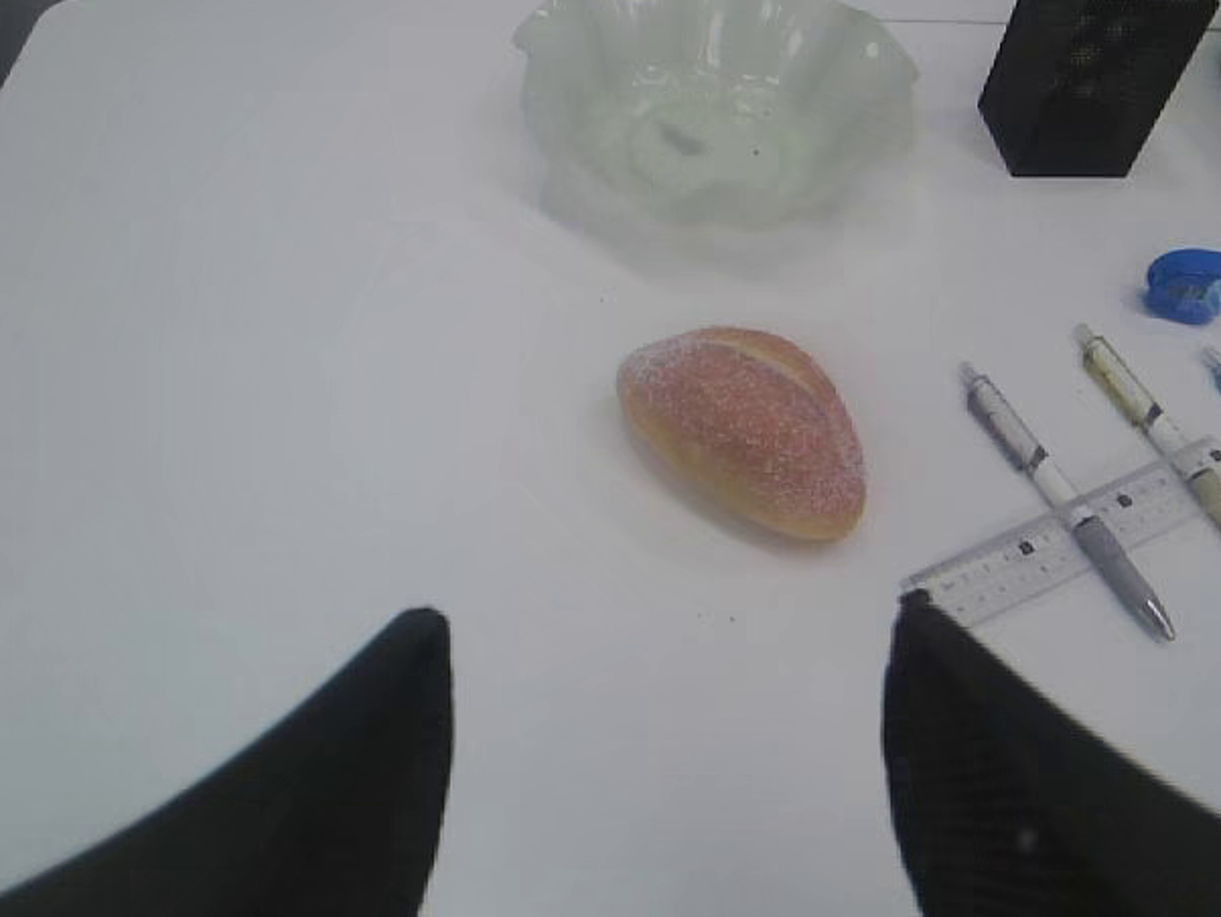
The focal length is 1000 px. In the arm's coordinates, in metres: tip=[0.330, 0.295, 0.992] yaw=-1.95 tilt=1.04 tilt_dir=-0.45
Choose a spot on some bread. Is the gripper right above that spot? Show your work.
Bread: at (745, 425)
Where the gripper would land: below the picture
Offset right in the picture ~ 0.052 m
Offset up in the picture ~ 0.177 m
Picture right, in the arm's axes = (cos(yaw), sin(yaw)) = (cos(-1.95), sin(-1.95)) = (-0.370, -0.929)
Picture up, in the arm's axes = (-sin(yaw), cos(yaw)) = (0.929, -0.370)
Move = offset right * picture right + offset up * picture up = 0.052 * (-0.370, -0.929) + 0.177 * (0.929, -0.370) = (0.145, -0.114) m
Target = tip + move = (0.330, 0.295) + (0.145, -0.114) = (0.475, 0.181) m
Distance to move = sqrt(0.145**2 + (-0.114)**2) = 0.184 m
Lined up (within 0.02 m)? 0.184 >= 0.02, so no
